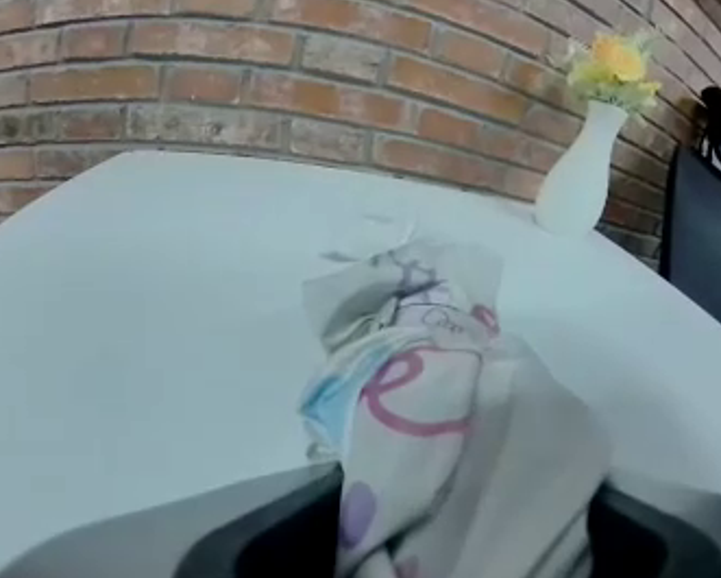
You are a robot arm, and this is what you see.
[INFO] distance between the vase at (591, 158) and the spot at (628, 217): 37.1 centimetres
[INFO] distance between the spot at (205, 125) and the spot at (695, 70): 94.9 centimetres
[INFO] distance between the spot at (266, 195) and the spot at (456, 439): 35.1 centimetres
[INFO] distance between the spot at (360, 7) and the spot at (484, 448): 52.9 centimetres
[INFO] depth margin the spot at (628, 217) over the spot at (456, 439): 50.8 centimetres
